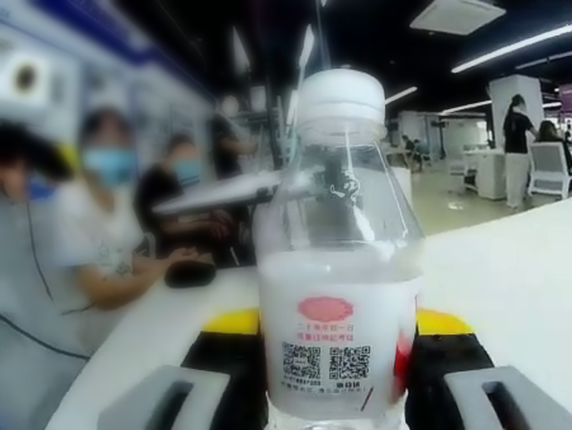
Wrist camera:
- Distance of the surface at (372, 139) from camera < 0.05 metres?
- no
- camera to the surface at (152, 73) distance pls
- 2.67 metres
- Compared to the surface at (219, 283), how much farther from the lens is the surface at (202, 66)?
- 3.67 metres
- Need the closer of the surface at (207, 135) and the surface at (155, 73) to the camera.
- the surface at (155, 73)
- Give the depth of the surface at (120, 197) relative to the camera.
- 0.82 metres
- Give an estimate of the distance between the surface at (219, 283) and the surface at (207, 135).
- 4.91 metres
